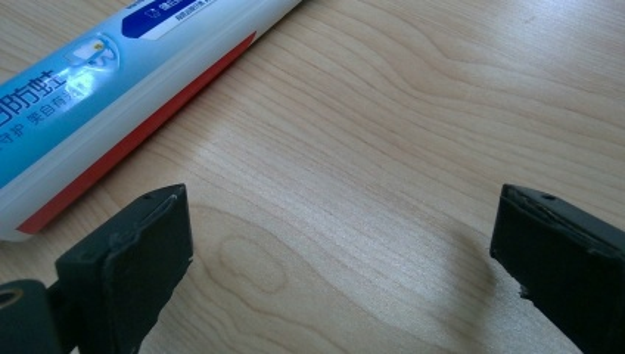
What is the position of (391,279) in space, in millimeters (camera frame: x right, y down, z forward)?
(25, 33, 102)

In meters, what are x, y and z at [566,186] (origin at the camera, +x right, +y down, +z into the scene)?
(0.092, 0.004, 0.115)

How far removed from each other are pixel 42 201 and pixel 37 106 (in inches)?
1.09

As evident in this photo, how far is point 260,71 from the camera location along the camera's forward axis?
0.143 metres

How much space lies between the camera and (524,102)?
132 millimetres

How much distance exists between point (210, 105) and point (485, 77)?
119 millimetres

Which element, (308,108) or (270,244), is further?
(308,108)

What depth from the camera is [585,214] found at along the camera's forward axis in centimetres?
6.9

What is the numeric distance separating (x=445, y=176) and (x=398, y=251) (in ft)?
0.113

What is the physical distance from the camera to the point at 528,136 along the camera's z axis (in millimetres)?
125

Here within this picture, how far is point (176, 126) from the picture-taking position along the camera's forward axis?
131mm

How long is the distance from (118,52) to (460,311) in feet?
0.448

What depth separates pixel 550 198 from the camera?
3.00 inches

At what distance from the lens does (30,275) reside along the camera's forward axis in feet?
0.345

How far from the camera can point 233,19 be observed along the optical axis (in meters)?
0.127

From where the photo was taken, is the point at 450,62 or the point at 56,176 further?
the point at 450,62

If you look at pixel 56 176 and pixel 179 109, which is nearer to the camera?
pixel 56 176
